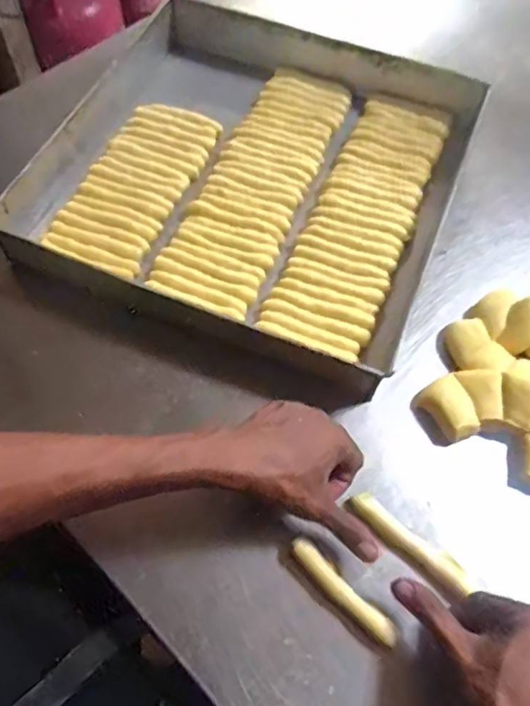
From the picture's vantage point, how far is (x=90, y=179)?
61.4 cm

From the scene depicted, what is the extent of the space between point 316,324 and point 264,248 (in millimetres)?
104

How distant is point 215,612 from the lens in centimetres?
42.5

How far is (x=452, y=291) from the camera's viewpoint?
0.582 m

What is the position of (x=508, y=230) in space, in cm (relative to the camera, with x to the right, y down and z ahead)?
(26.8, -13.5, 62.7)

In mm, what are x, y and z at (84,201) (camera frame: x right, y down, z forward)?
(-195, -163, 593)

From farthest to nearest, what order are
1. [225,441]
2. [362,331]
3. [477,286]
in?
[477,286] > [362,331] > [225,441]

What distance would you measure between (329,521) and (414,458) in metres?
0.119

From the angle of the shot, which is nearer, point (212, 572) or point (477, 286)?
point (212, 572)

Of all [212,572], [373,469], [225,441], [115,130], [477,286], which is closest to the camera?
[225,441]

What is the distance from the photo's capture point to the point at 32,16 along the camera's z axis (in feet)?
5.399

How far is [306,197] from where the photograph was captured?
63.1 cm

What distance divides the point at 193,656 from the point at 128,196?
0.462 m

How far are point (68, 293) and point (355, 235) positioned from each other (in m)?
0.308

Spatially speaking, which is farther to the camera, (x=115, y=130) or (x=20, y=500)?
(x=115, y=130)

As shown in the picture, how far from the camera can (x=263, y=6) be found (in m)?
0.889

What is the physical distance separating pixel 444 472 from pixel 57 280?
418mm

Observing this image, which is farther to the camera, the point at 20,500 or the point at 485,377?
the point at 485,377

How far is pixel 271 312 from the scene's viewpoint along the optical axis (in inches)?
21.44

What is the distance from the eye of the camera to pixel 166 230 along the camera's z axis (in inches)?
23.46

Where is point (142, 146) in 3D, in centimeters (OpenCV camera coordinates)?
(-14.2, -23.7, 64.1)

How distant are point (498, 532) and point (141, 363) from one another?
360 mm

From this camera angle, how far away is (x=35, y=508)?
1.068 ft
